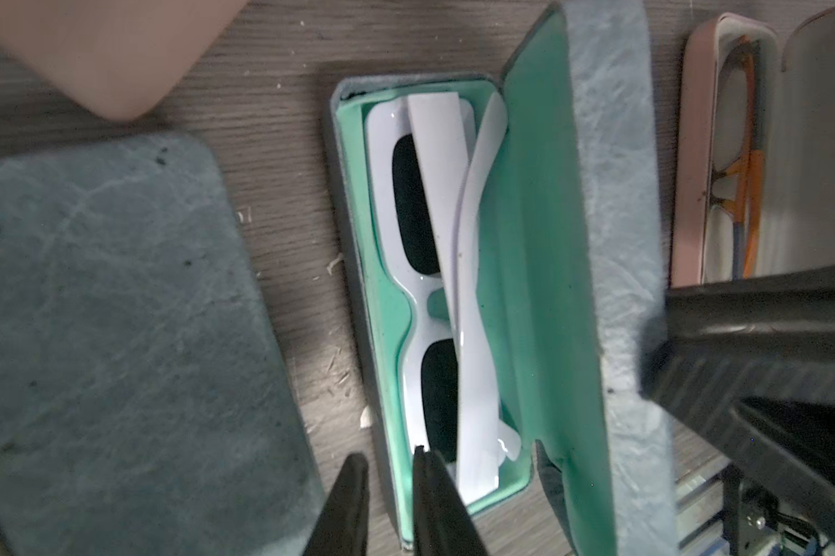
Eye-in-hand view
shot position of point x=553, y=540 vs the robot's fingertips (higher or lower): lower
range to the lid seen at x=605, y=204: 8.7 cm
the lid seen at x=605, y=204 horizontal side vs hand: right
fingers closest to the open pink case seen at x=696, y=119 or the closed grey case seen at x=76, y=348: the closed grey case
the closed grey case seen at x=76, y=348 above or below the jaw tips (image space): above
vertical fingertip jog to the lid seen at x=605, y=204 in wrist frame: 6.1 cm up
